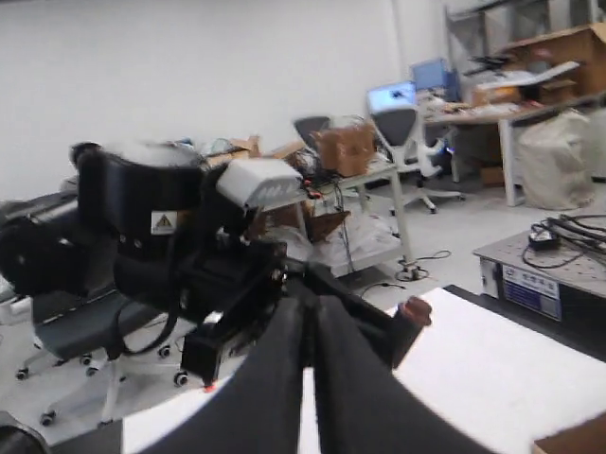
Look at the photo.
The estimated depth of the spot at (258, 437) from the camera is 6cm.
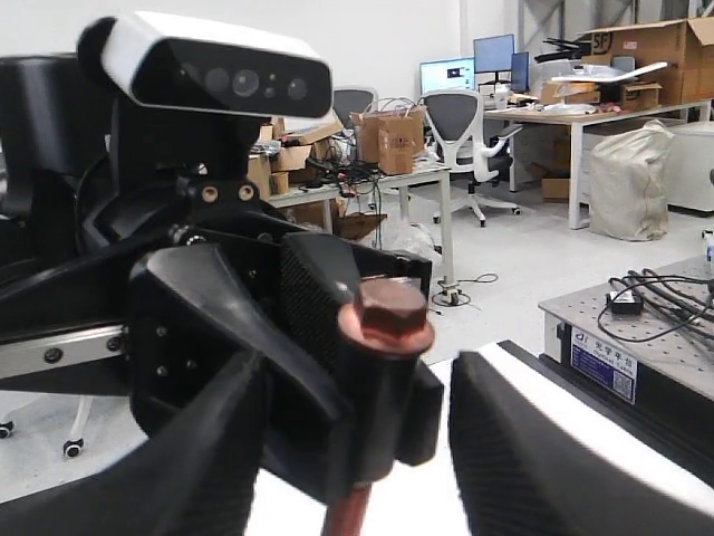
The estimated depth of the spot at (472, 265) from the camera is 289cm.
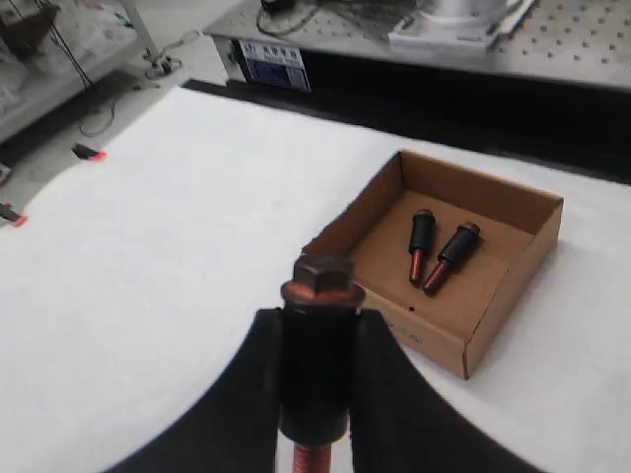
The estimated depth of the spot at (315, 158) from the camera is 54cm.
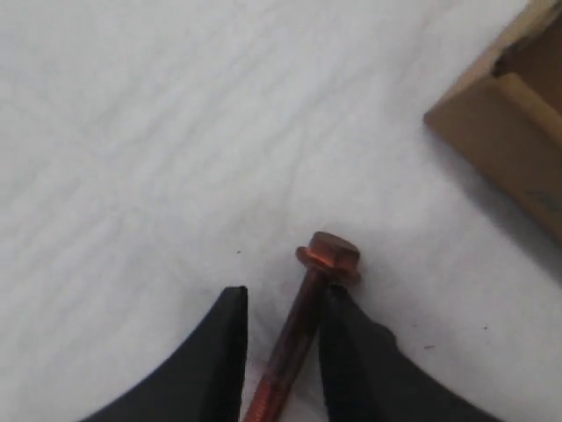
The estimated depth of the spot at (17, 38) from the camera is 13cm.
